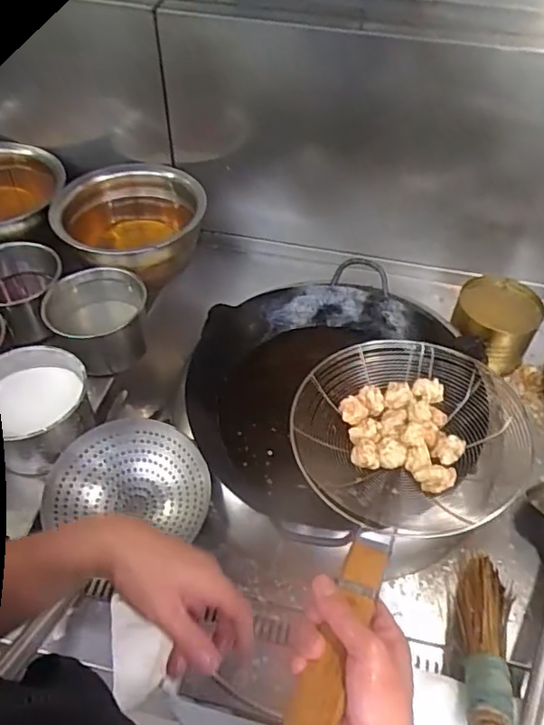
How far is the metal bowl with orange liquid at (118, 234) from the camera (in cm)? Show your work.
Opposite edges: (63, 188), (194, 249)
Real span ≈ 29.2 cm
Apparent span = √((194 − 63)² + (249 − 188)²) = 145 px
Focal length ≈ 570 px
Distance = focal length × real span / apparent span = 570 × 29.2 / 145 = 114.8 cm
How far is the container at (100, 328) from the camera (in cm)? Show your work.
Opposite edges: (93, 267), (93, 376)
Real span ≈ 19.3 cm
Apparent span = 376 − 267 = 109 px
Distance = focal length × real span / apparent span = 570 × 19.3 / 109 = 100.9 cm
